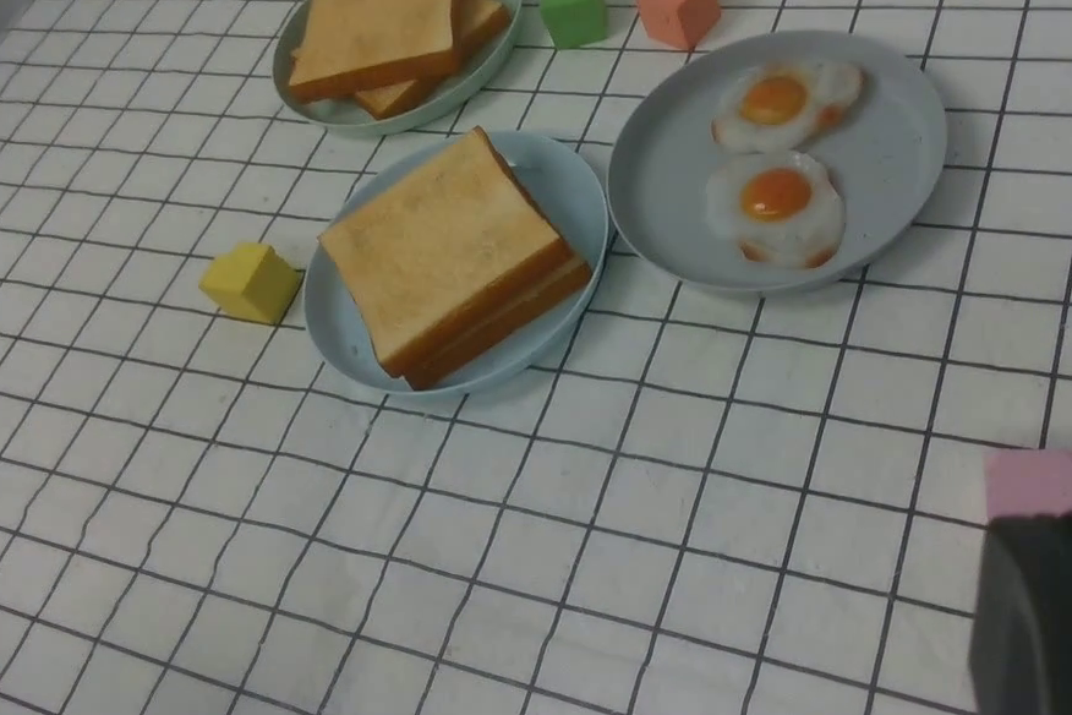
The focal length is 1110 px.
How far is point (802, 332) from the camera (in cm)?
56.2
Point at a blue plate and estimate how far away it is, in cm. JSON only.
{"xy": [559, 180], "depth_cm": 66.0}
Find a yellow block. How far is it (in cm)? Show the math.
Location: (250, 282)
Edges: (220, 256), (284, 311)
Size in the image = √((284 - 220)² + (311 - 256)²) = 84 px
Physical size ≈ 4.8 cm
Distance from the camera = focal length · physical size / size in the image = 1110 · 4.8 / 84 = 63.4 cm
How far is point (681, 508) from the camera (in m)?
0.526
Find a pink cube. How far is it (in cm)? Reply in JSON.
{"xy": [679, 0], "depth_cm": 67.7}
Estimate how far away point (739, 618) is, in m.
0.488
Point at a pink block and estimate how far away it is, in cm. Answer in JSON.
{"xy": [1033, 478], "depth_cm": 44.8}
